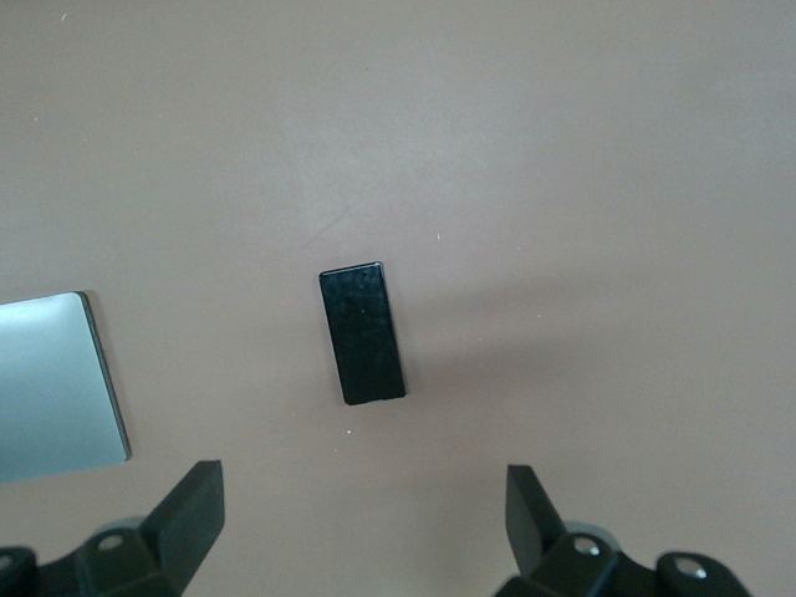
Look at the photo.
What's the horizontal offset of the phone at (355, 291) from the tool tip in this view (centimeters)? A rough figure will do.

4 centimeters left, more or less.

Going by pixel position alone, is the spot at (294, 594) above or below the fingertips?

The spot at (294, 594) appears below the fingertips in the camera image.

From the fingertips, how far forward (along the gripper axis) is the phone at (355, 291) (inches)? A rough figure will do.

Close to 15 inches.

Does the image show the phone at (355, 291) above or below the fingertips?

The phone at (355, 291) appears above the fingertips in the image.

